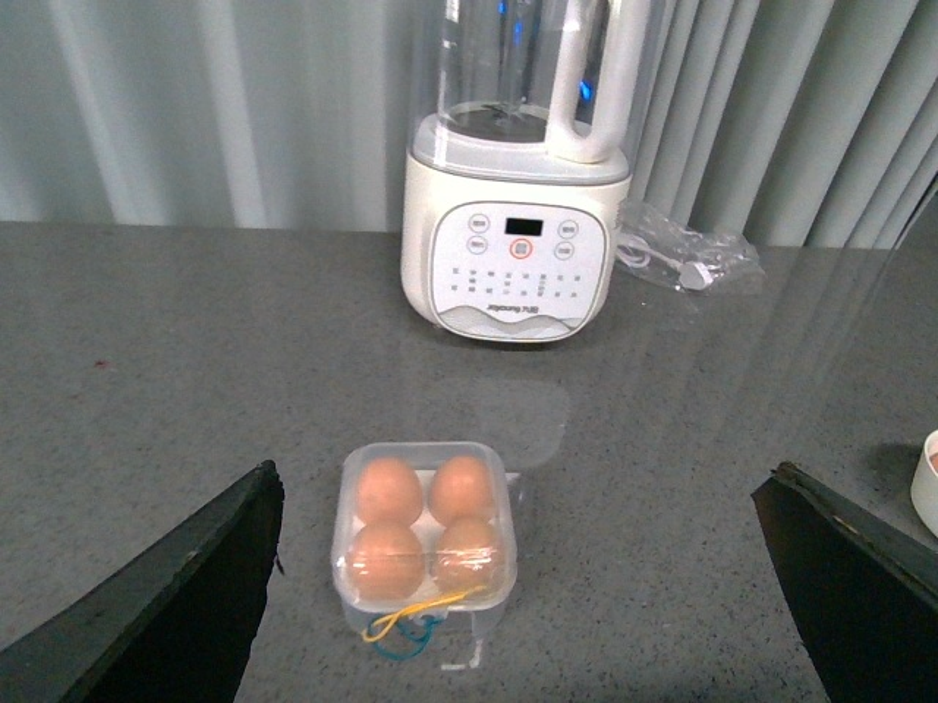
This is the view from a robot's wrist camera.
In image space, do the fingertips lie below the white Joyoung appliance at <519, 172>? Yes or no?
Yes.

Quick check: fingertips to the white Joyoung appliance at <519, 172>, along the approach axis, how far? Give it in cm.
42.2 centimeters more.

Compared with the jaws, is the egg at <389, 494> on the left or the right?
Left.

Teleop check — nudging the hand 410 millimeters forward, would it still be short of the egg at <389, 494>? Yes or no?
No.

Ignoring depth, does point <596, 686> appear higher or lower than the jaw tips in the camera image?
Point <596, 686> is lower in the camera image.

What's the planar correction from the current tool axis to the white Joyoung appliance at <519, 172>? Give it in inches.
You'd move 1.4 inches to the right and 1.5 inches down.

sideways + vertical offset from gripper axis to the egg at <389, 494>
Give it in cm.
Aligning the claw with the egg at <389, 494> in the tool frame takes 5.6 centimeters to the left and 17.3 centimeters down.

